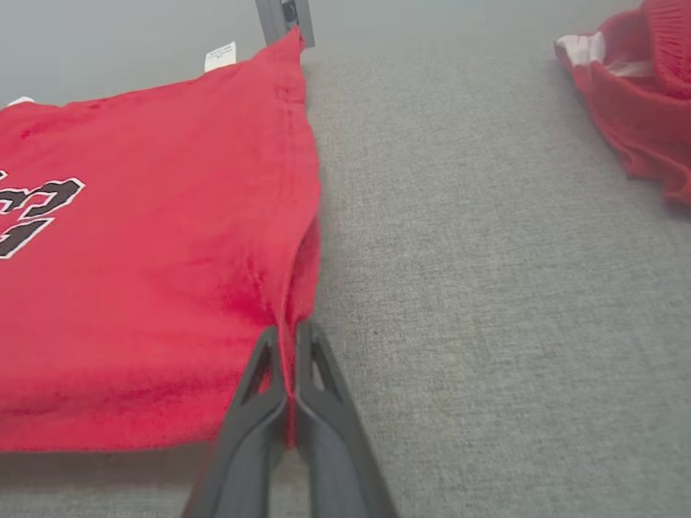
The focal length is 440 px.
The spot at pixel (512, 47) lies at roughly 12.3 in from the camera.
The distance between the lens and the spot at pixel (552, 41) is 12.2 in.
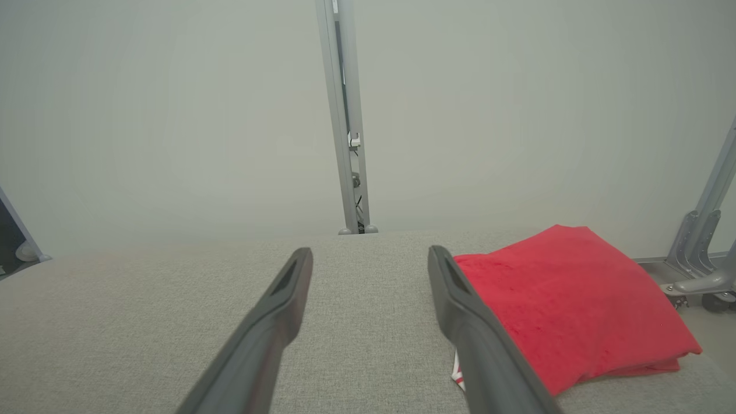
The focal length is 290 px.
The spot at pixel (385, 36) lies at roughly 26.1 in from the camera.
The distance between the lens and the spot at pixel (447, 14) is 25.3 in.
